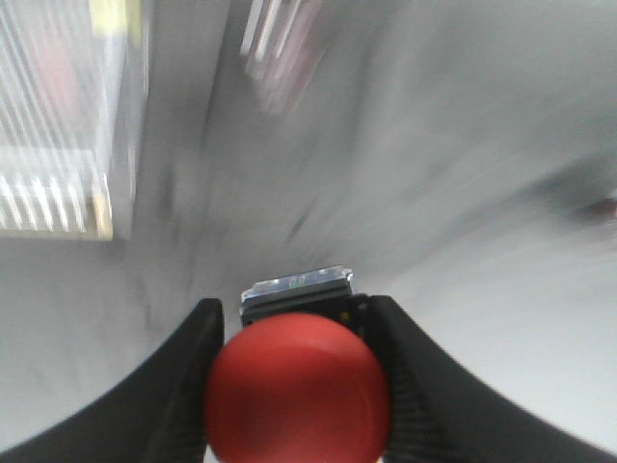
**Question:** Please tell me the depth of the surface at (334,147) as seen from the camera.
1. 87mm 2. 170mm 3. 650mm 4. 332mm
**Answer:** 4

**Question:** Depth of the surface at (526,171) from the viewer?
1. 318mm 2. 181mm
**Answer:** 1

**Question:** how far between the surface at (480,343) and the surface at (526,171)
1. 256mm 2. 118mm
**Answer:** 2

**Question:** How much distance lies between the surface at (546,192) and the surface at (469,44), point to point?
1. 59mm 2. 119mm
**Answer:** 2

**Question:** Is the surface at (543,397) located more distant from the camera compared to the surface at (211,408)?
1. Yes 2. No
**Answer:** 1

**Question:** Give the depth of the surface at (546,192) relative to the camera.
1. 107mm 2. 183mm 3. 312mm
**Answer:** 3

